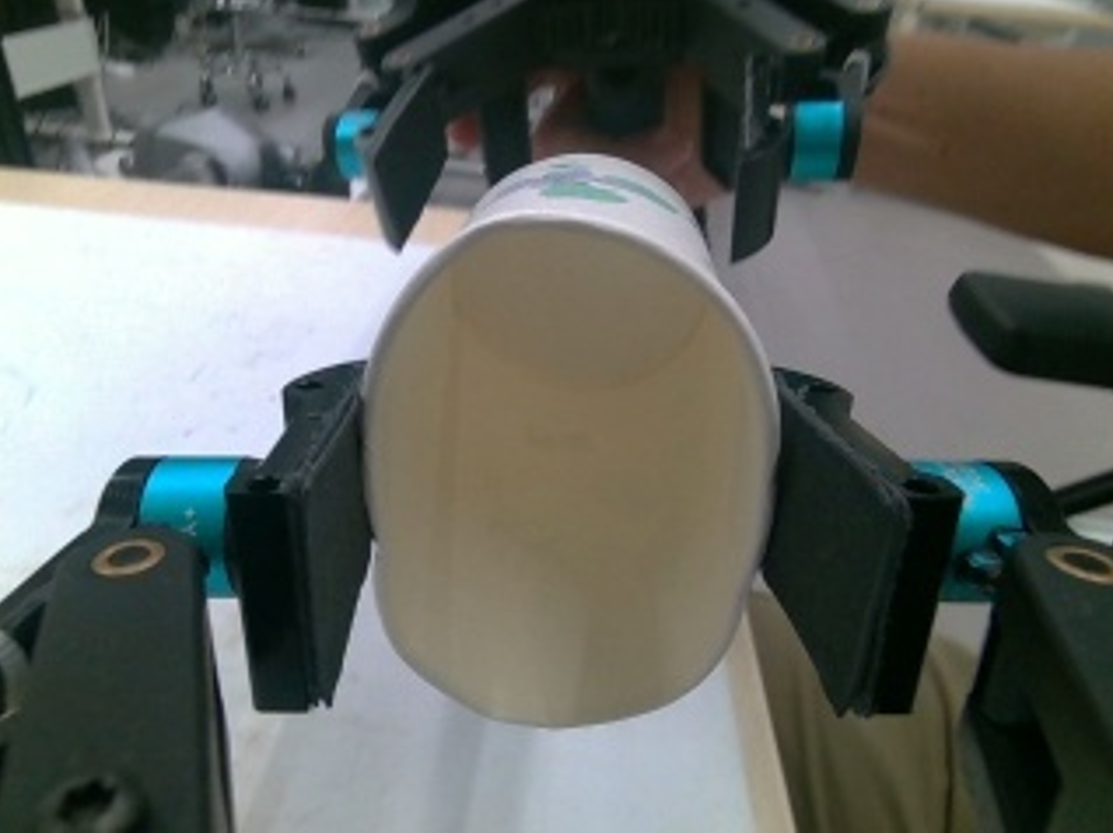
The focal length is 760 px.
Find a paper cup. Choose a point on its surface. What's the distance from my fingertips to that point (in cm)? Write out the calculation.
Where the fingertips would meet: pixel (555, 463), depth ≈ 11.4 cm
Paper cup: pixel (575, 411), depth ≈ 9.5 cm
Forward = object depth − fingertip depth = 9.5 − 11.4 = -1.9 cm
Right of the fingertips ≈ 0.1 cm
Down from the fingertips ≈ -0.8 cm
Distance = √(forward² + right² + down²) = √((-1.9)² + 0.1² + (-0.8)²) = 2.1 cm
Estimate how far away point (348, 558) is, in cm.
9.4
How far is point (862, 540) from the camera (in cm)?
7.8
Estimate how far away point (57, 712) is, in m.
0.05
